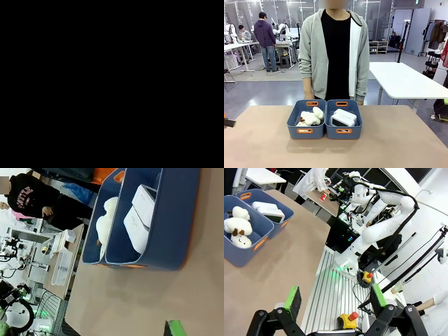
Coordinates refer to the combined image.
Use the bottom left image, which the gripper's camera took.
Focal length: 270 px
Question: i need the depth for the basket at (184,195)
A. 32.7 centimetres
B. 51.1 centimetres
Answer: B.

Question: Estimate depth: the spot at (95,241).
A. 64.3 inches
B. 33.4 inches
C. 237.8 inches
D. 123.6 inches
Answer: B.

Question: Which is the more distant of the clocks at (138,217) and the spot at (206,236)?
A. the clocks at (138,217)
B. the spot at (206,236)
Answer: A.

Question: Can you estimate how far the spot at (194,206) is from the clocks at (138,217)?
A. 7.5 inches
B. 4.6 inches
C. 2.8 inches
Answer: B.

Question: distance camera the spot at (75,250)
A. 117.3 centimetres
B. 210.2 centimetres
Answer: B.

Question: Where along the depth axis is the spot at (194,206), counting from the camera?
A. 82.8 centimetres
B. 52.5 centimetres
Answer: B.

